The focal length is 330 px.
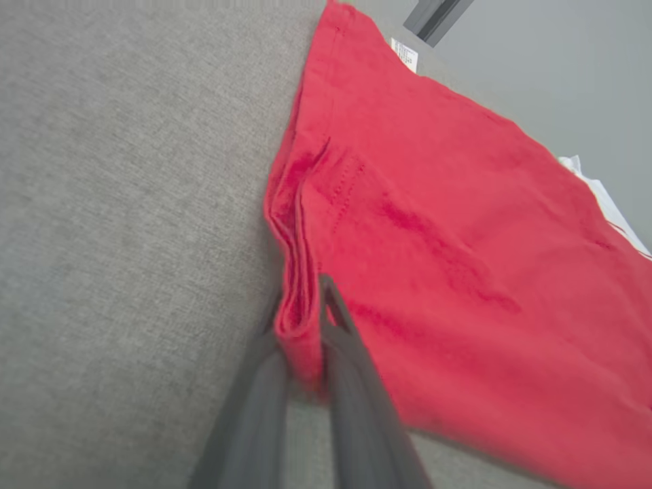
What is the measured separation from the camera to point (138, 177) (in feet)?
0.358

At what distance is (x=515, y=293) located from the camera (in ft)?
0.564

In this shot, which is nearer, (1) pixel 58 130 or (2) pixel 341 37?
(1) pixel 58 130

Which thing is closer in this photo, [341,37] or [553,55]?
[341,37]

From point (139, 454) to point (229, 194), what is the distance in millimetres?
83

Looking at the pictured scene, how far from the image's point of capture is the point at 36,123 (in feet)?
0.327

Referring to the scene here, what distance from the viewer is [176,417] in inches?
3.56

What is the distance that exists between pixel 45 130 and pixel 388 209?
12.8 centimetres

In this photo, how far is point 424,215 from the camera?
0.500 feet

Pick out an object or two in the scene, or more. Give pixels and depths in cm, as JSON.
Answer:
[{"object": "garment", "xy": [454, 223], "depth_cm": 17.1}]

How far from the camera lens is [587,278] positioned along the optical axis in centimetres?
21.6

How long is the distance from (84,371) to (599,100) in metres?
0.796

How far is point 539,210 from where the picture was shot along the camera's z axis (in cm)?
21.9

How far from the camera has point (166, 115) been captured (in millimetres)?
124

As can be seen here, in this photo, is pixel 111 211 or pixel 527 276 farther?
pixel 527 276

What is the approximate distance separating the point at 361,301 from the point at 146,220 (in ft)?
0.255

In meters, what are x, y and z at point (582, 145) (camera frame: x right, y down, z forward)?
(0.502, -0.194, 0.663)

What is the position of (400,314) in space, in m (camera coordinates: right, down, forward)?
(0.027, 0.026, 0.126)
